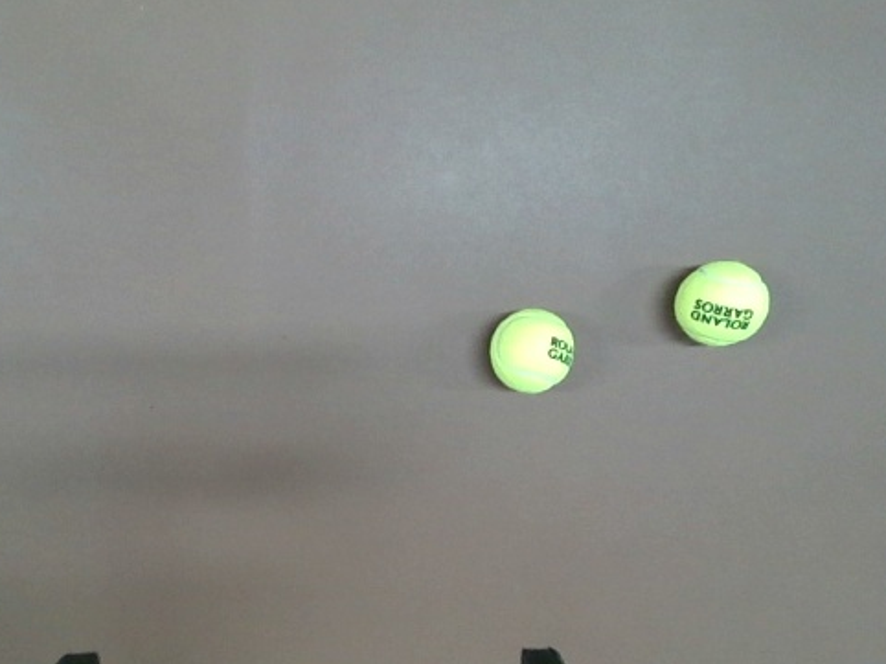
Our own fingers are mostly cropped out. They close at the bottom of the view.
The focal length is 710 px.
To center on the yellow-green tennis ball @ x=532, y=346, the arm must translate right.
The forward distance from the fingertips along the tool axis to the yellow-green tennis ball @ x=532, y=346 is 40.5 cm.
